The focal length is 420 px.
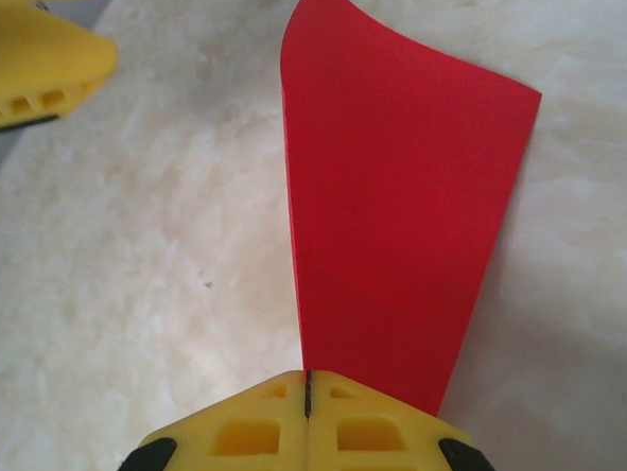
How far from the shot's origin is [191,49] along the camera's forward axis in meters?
0.33

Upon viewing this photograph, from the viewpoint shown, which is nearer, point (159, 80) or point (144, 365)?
point (144, 365)

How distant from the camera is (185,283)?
0.723 feet

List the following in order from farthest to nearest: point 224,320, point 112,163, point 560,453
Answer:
point 112,163 → point 224,320 → point 560,453

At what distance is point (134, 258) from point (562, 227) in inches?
9.00

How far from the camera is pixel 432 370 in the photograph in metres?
0.13

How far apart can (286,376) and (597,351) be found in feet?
0.29

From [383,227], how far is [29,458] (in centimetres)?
25.0

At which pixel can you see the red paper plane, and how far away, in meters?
[393,221], 0.146 meters

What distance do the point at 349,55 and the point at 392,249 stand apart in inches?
3.84

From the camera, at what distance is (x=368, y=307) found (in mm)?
132

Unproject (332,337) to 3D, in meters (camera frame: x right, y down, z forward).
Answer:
(0.006, 0.030, 0.124)

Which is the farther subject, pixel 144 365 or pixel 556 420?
pixel 144 365

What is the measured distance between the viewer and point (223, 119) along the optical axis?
0.26m

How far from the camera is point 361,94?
0.17 m

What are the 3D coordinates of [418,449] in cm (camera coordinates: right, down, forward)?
(1.5, 3.1, 6.0)

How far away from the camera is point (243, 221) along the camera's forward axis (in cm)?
21.4

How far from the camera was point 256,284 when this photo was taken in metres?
0.19
